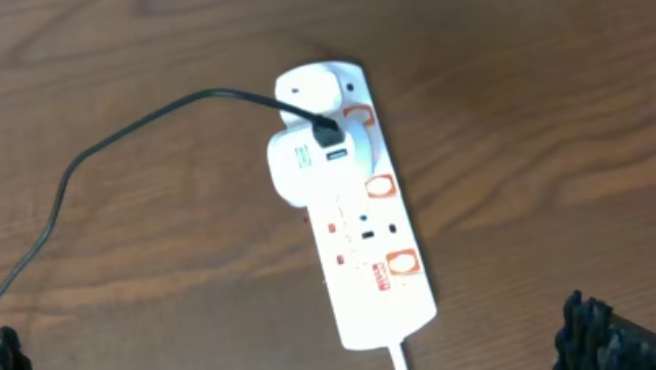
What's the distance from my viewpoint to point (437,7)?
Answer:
The z-distance from the camera to point (437,7) is 0.427 m.
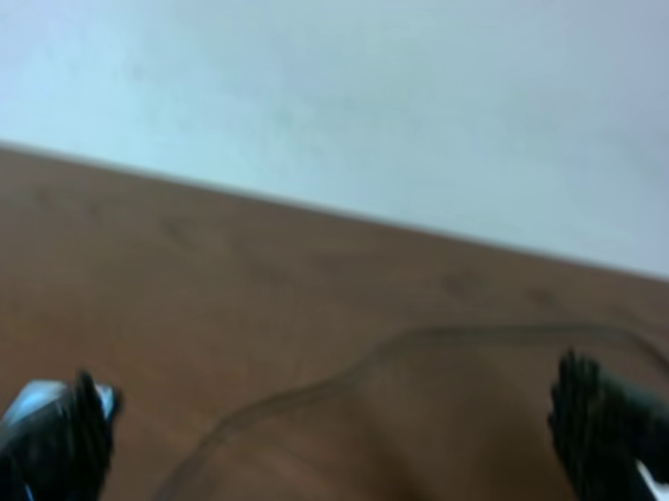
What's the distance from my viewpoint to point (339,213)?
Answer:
The z-distance from the camera to point (339,213) is 0.578 m.
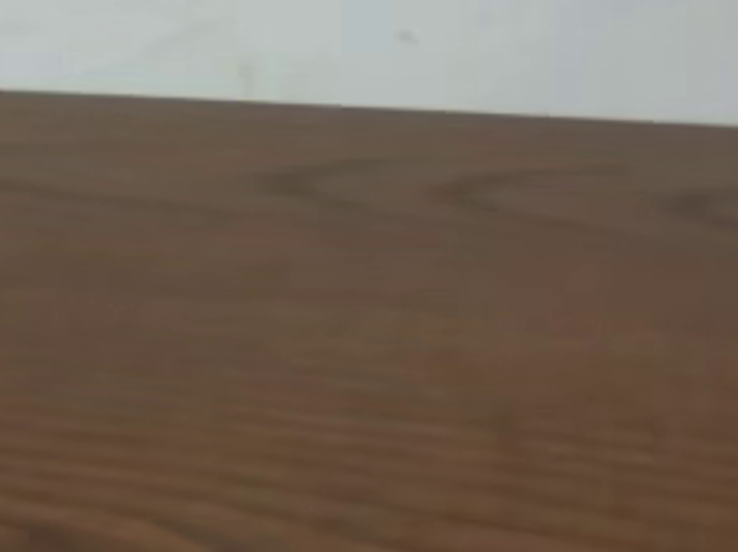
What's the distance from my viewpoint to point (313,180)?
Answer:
The z-distance from the camera to point (313,180) is 0.537 m.
